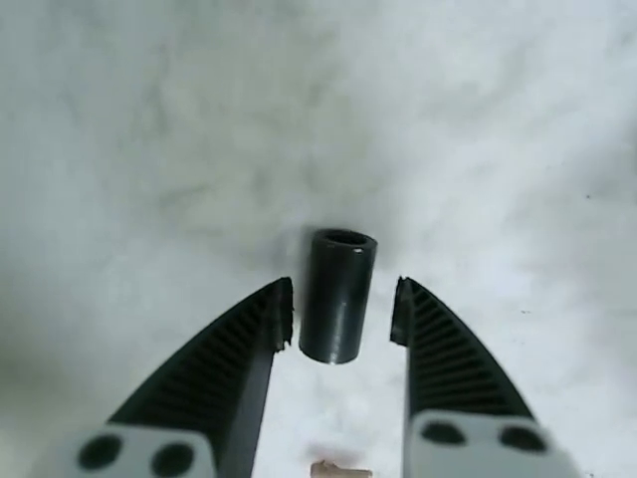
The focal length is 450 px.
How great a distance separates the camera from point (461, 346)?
0.333ft

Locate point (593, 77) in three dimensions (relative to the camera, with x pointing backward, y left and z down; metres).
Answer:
(-0.128, -0.079, -0.044)

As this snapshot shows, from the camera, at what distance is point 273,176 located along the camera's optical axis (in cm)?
13.0

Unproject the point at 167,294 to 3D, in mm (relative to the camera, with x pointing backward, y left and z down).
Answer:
(-137, 44, 19)

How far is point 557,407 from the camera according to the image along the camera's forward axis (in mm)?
156

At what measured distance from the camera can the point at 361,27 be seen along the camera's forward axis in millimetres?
122

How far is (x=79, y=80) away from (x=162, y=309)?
6.9 centimetres

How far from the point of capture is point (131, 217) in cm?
13.0

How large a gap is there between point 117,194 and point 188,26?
50 millimetres

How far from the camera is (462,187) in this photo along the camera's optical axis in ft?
0.443

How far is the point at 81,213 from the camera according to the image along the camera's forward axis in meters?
0.129

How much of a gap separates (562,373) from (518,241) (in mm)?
51

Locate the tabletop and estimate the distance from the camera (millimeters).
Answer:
[149, 119], 125 millimeters

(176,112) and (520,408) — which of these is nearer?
(520,408)

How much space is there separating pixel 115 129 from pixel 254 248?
50 millimetres

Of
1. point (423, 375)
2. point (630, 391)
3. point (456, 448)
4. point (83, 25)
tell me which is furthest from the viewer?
point (630, 391)

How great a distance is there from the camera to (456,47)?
124 millimetres

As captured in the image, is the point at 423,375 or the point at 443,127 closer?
the point at 423,375
